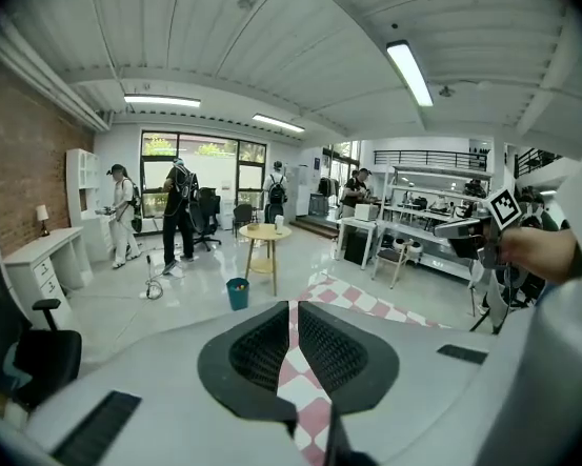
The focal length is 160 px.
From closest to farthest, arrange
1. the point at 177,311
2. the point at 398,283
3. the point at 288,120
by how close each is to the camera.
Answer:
the point at 177,311, the point at 398,283, the point at 288,120

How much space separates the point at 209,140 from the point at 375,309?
212.51 inches

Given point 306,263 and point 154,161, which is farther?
point 154,161

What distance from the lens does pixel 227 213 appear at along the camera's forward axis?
4469 millimetres

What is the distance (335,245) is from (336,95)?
3233 millimetres

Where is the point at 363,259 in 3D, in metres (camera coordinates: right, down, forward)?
(1.260, 0.465, 2.633)

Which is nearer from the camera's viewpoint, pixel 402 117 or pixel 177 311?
pixel 177 311

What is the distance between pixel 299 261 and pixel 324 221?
9.106 ft

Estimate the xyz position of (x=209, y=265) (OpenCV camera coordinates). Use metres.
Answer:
(-1.346, 0.549, 2.495)

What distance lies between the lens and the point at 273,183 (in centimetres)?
320.9

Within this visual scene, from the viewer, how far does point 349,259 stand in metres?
3.005

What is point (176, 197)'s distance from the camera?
2022 millimetres

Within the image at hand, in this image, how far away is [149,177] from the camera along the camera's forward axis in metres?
3.414

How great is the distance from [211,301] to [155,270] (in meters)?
1.279

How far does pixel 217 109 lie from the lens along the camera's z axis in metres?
3.127

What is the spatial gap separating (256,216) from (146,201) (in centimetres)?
320.0

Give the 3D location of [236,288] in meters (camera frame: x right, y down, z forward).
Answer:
(-0.606, 0.621, 1.688)

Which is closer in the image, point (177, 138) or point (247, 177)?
point (177, 138)

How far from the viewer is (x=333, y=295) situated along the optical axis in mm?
688

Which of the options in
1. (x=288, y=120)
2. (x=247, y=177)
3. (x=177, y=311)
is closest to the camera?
(x=177, y=311)

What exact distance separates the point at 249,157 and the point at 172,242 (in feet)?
13.106

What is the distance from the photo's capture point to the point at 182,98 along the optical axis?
1.836 m

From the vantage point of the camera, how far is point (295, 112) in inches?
114.43
